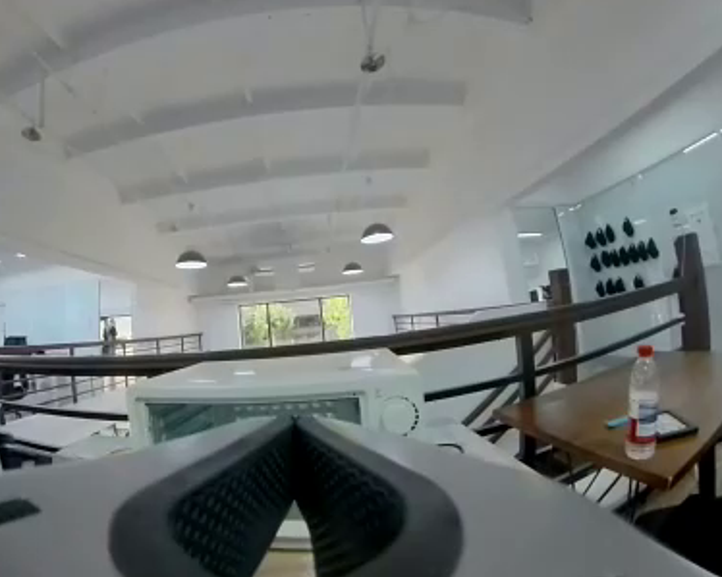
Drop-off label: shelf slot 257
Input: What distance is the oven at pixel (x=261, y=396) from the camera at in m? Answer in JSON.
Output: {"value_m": 0.36}
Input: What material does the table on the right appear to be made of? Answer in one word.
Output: Wood
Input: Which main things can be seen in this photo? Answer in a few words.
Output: Toaster oven, bottle, table, railing, lamps, window
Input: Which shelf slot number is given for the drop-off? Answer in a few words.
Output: Slot 257
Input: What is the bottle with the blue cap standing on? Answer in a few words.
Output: The cap is red; it's on the table
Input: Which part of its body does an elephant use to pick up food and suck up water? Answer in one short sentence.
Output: An elephant uses its trunk.
